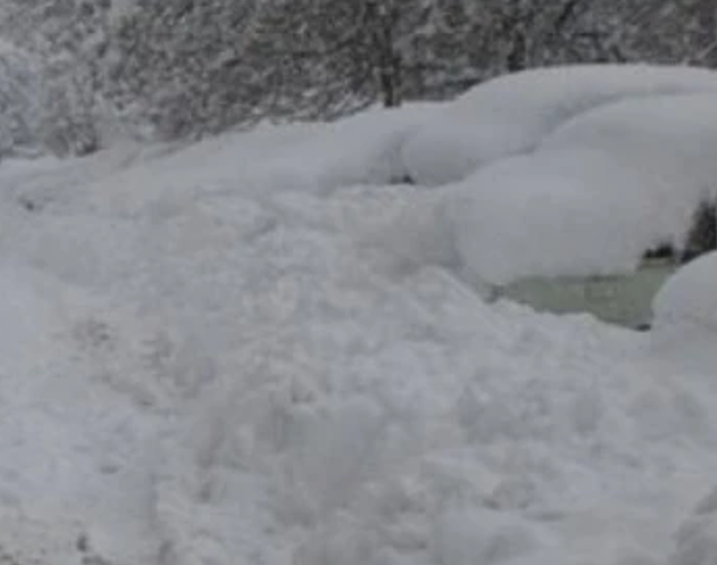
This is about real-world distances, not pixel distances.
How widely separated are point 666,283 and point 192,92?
49.7 ft

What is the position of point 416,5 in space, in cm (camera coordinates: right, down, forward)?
(87, -421, 2072)

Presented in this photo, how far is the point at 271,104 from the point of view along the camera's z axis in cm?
2330

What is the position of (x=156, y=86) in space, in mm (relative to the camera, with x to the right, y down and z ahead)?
(-3357, -3283, 22371)

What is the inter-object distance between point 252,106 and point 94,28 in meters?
3.11

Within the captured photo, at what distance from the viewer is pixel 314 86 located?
23.0 meters

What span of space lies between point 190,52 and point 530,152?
11770 mm

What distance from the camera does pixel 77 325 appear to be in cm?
1109

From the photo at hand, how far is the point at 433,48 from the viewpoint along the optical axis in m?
21.3

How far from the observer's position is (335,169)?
597 inches

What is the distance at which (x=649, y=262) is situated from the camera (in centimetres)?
910

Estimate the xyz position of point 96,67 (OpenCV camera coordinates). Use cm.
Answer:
(-424, -350, 2163)

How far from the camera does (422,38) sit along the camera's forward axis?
68.1 feet

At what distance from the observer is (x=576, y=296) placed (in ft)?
29.8

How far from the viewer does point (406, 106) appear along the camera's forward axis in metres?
16.9
